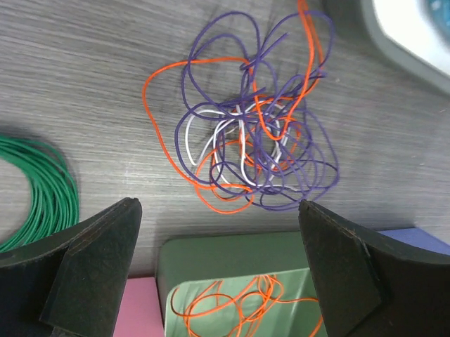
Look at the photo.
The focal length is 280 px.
Could you work out how far sideways the hand needs to shift to line up with the green coil near [39, 182], in centimeters? Use a full sentence.
The sideways correction needed to align the end effector with the green coil near [39, 182] is 12.4cm to the left.

How far is the green coil near [39, 182] in front of your fingers, counting only the direction they point, in centimeters? Use a full sentence.
Only counting the approach direction, the green coil near [39, 182] is forward of the fingertip plane by 3.2cm.

